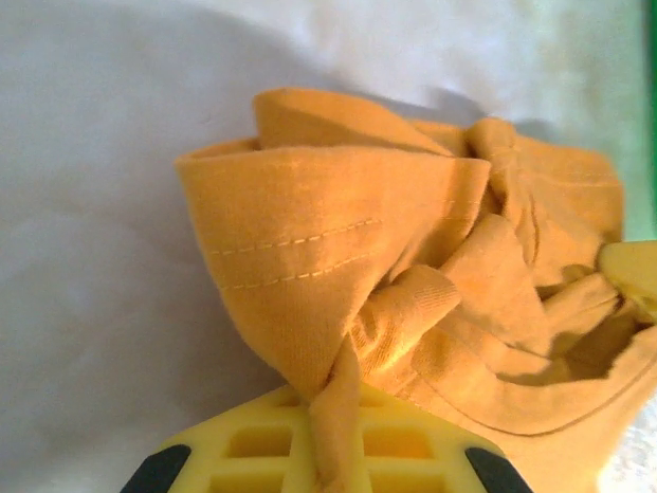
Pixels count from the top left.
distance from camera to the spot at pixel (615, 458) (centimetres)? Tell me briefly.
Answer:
The z-distance from the camera to the spot at pixel (615, 458) is 34.0 centimetres.
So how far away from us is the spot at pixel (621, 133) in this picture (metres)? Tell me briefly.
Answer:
The z-distance from the camera to the spot at pixel (621, 133) is 0.347 metres.
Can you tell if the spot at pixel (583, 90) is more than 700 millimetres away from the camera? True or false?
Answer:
False.
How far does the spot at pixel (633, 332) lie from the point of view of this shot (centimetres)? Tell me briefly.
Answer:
The range from the camera to the spot at pixel (633, 332) is 19.9 centimetres.
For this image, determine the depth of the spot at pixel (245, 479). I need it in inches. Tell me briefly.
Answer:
The camera sees the spot at pixel (245, 479) at a depth of 2.3 inches.
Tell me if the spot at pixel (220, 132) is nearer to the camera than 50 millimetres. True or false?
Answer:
False.
